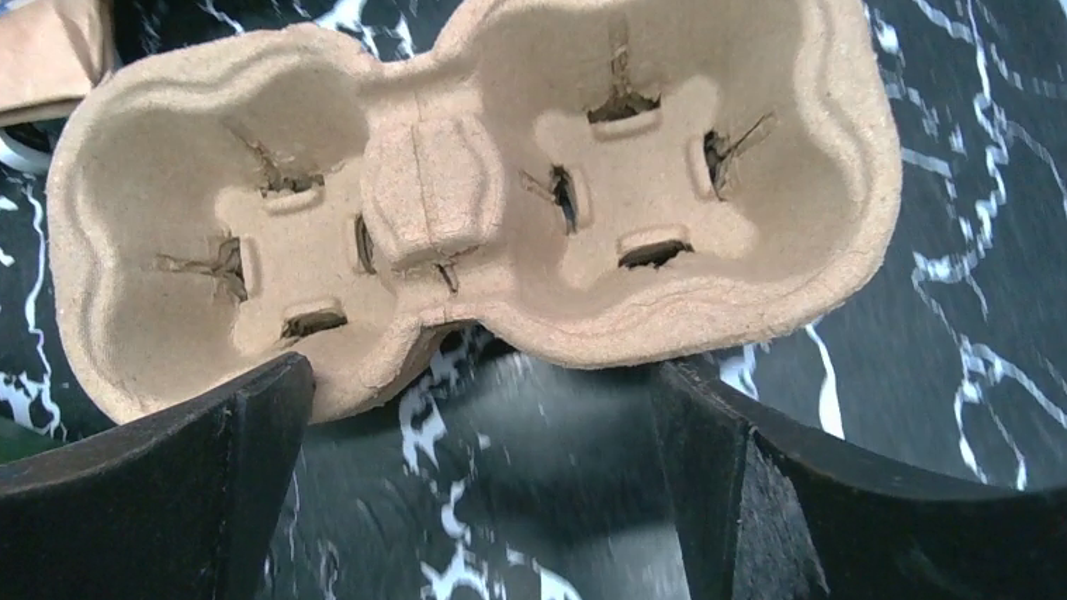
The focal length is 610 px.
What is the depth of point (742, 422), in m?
0.098
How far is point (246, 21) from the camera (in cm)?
24.6
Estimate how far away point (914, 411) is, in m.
0.187
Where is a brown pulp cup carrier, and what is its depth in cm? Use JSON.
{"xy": [600, 183], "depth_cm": 14.9}
